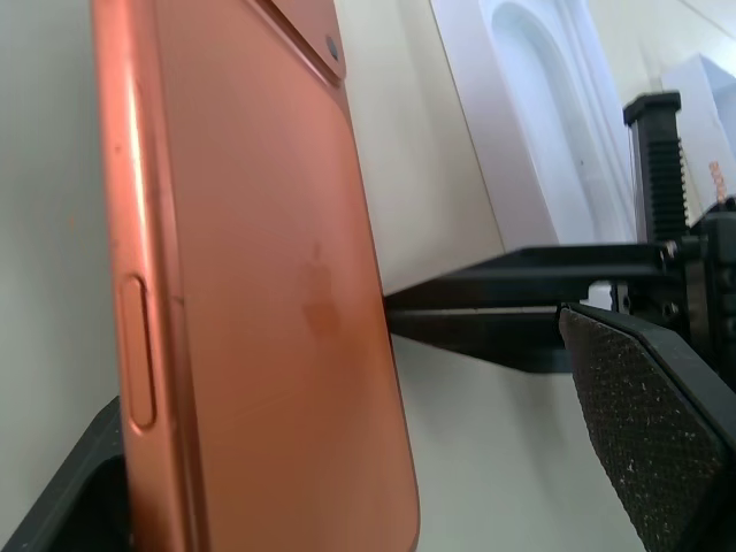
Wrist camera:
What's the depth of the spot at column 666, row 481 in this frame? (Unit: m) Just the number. 0.063
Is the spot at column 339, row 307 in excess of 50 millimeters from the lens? yep
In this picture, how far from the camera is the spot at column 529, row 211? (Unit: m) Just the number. 0.178
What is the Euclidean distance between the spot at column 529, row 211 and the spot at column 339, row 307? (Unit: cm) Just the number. 11.0
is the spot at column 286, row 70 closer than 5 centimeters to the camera nope
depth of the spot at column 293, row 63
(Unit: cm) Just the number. 10.9
